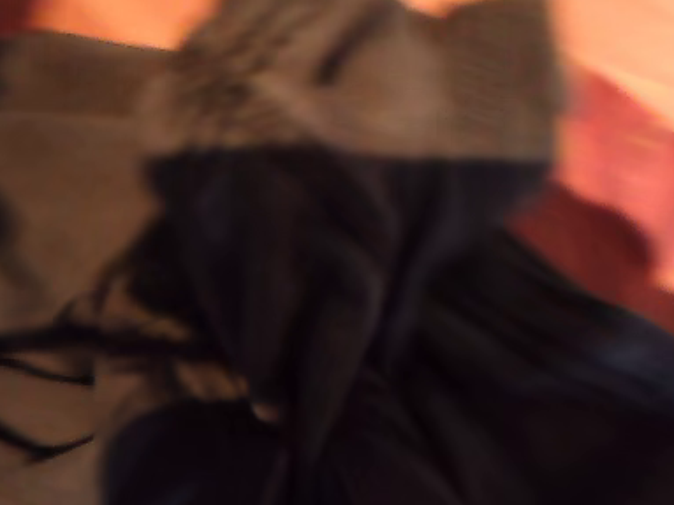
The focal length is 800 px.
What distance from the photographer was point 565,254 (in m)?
0.150

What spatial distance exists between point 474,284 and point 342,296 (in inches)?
1.09

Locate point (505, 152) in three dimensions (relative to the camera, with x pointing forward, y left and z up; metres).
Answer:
(0.132, -0.027, 0.016)

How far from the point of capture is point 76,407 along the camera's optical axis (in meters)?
0.150

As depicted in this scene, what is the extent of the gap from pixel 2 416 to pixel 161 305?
0.133 ft

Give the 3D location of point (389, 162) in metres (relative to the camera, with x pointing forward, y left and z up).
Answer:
(0.128, -0.008, 0.014)

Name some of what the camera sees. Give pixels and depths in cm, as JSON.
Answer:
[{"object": "underwear", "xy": [298, 331], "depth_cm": 12.7}]

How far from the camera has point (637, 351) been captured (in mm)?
138

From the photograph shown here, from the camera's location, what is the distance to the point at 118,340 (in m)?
0.146

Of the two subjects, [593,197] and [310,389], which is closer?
[310,389]

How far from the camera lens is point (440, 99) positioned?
0.134m

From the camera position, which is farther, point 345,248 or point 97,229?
point 97,229

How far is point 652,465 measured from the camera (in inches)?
5.28

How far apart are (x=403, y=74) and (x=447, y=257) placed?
3.2 cm

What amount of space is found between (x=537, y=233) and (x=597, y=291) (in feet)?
0.049

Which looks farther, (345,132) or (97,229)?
(97,229)

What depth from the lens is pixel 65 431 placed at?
0.149 meters

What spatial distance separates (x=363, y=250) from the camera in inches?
5.00
